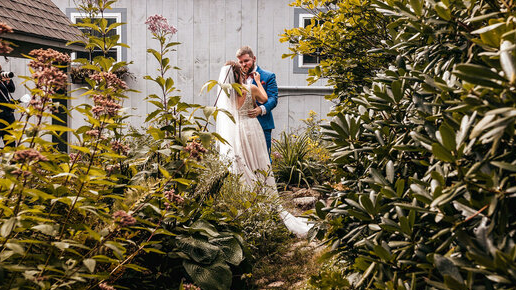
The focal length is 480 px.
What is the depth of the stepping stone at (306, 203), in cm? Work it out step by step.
Edges: (292, 201), (317, 200)
Actual span ≈ 37.6 cm
Span in the image = √((317 − 292)² + (201 − 200)²) = 25 px
Distance from the camera = focal length × actual span / span in the image = 480 × 37.6 / 25 = 721.9 cm
